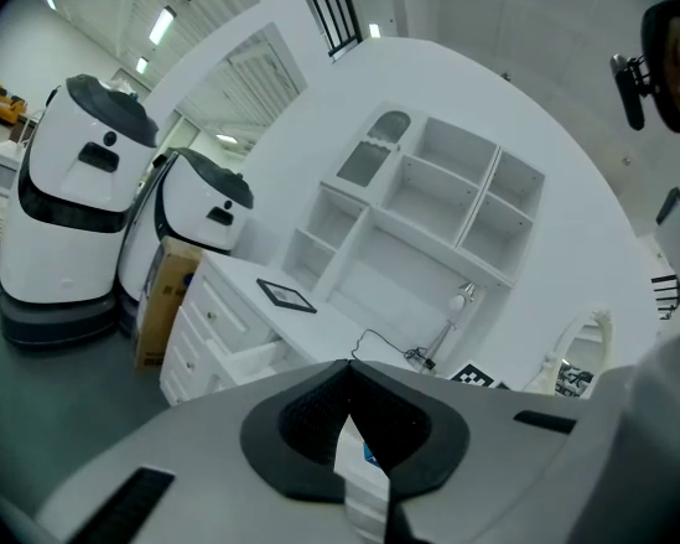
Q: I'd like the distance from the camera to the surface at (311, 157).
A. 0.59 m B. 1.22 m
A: B.
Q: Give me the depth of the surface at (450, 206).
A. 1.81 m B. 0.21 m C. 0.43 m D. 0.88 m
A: D.
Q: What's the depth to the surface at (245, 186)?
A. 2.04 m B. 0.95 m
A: B.
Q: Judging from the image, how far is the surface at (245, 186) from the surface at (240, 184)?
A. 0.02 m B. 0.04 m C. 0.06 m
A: B.
